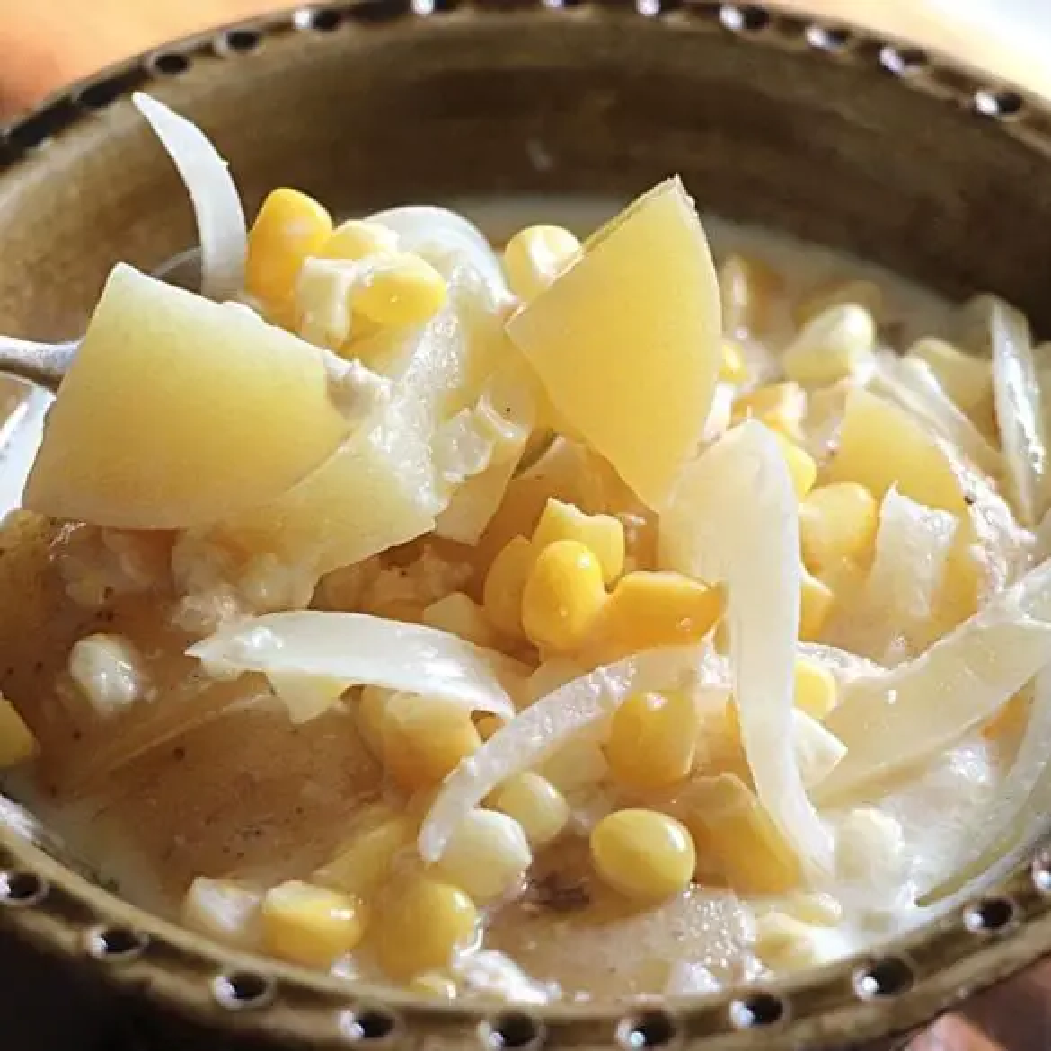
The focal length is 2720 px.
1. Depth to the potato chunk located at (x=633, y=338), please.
23.4 centimeters
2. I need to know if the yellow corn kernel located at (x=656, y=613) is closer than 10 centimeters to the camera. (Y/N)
N
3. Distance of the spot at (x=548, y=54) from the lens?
29.9 centimeters
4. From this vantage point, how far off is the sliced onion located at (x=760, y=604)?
22.9 centimeters
